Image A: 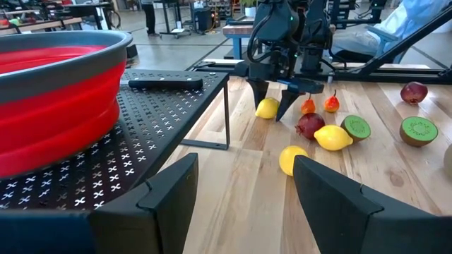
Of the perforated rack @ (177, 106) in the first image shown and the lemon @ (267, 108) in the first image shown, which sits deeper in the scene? The lemon
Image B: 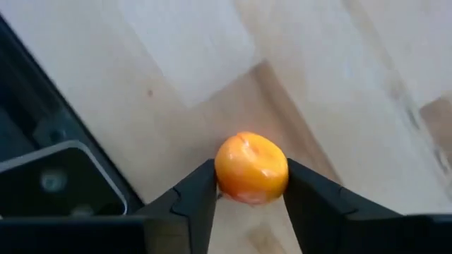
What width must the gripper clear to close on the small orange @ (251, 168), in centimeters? Approximately 2.8cm
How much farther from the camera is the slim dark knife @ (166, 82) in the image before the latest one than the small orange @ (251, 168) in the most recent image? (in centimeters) 22.2cm
